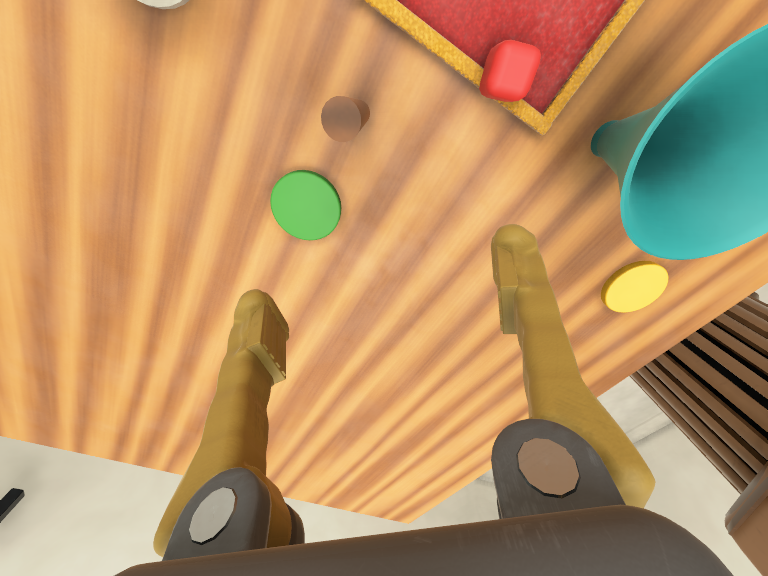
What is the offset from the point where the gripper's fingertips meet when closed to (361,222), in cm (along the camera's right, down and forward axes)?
(-1.9, -5.8, 12.6)

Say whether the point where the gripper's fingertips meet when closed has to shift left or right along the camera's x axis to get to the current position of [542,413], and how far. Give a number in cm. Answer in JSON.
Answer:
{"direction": "right", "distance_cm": 3.4}

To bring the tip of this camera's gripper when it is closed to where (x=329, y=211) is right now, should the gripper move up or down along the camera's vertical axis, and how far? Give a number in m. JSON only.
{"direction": "up", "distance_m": 0.064}

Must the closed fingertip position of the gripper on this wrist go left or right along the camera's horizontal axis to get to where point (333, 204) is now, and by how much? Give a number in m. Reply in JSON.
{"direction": "left", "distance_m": 0.042}

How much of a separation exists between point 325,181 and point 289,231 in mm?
56

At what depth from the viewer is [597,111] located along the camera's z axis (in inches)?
8.55

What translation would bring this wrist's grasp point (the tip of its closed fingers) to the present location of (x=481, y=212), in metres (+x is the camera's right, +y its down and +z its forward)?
(0.089, -0.066, 0.122)

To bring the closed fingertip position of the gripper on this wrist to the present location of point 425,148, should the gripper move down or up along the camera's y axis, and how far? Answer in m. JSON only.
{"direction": "up", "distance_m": 0.109}

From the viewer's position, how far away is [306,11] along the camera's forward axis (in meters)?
0.185

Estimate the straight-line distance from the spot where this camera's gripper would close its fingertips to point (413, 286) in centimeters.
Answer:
16.7

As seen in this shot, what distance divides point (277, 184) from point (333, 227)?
0.056 metres

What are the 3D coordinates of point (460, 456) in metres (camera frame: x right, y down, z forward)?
(0.129, 0.284, 0.484)

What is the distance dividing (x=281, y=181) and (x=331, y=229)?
0.055 metres

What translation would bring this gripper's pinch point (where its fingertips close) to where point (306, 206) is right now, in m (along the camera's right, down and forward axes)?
(-0.065, -0.068, 0.110)

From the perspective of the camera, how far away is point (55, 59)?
197mm

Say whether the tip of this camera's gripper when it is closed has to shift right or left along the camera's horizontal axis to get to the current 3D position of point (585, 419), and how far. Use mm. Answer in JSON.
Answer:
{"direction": "right", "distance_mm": 40}

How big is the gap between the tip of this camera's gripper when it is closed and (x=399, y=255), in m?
0.148

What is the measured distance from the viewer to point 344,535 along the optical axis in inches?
57.61

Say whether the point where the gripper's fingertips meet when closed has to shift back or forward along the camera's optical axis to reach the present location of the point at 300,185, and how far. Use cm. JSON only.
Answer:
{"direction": "forward", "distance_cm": 10.0}

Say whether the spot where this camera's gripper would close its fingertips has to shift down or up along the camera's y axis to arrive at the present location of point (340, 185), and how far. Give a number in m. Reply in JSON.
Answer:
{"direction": "up", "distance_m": 0.085}
